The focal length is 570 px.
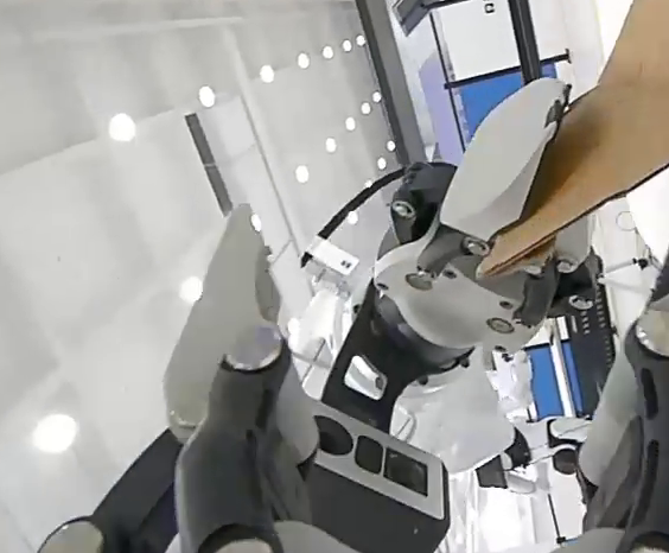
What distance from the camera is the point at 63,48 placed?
4261 mm

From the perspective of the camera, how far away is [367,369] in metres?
0.260

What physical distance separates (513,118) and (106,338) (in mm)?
4260

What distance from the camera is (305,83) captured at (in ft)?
20.900

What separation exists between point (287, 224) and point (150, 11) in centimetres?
220.1

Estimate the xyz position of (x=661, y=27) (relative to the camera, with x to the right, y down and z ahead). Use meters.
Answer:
(0.091, -0.070, 0.145)

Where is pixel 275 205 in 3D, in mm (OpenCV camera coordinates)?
(-644, -595, 5781)

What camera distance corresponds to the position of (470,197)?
184 mm

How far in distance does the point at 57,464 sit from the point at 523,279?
399.9 centimetres

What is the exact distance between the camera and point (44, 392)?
3750 millimetres

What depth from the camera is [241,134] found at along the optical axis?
5565 millimetres

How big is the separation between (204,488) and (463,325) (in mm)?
170

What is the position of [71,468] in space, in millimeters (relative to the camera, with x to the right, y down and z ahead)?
(-1494, 1111, 3780)

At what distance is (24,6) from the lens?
406.3 cm

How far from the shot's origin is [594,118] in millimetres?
169

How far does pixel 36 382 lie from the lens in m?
3.716

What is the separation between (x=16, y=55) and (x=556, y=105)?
14.891 ft
